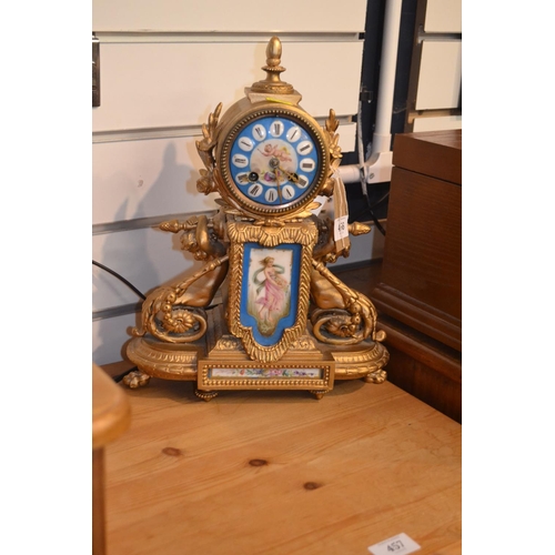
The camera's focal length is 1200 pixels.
<question>will need to grip the gilt bezel around dial at (273, 160), how wide is it
In metres, please.</question>
<answer>approx. 0.12m</answer>
<question>What would a ruler say the gilt mantle clock at (264, 260) is, lengthwise in metres?</question>
<answer>approx. 0.39m</answer>
<question>What's the overall length of the clock finial at (273, 71) in metres?</question>
<answer>approx. 0.06m</answer>
<question>Measure the width of the gilt mantle clock at (264, 260) from the image. In metres, please.</question>
<answer>approx. 0.25m</answer>
<question>Judging from the image, how far is the gilt mantle clock at (264, 260) from the clock finial at (273, 71) in metres?</question>
<answer>approx. 0.20m</answer>
<question>How far back from the lens is the gilt bezel around dial at (273, 160) in metres?</question>
<answer>approx. 1.28m</answer>
